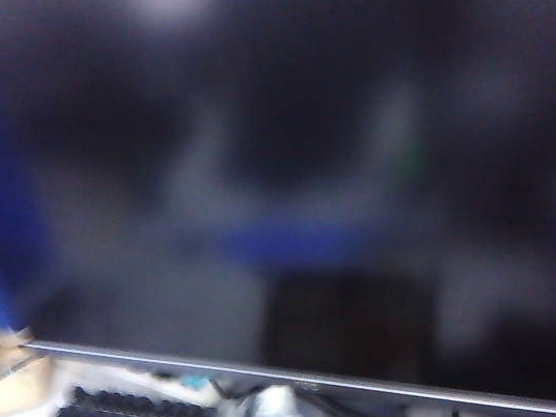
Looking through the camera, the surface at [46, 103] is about 33.7cm away.
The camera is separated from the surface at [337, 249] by 33.6cm.
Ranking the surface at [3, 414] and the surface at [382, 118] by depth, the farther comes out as the surface at [3, 414].
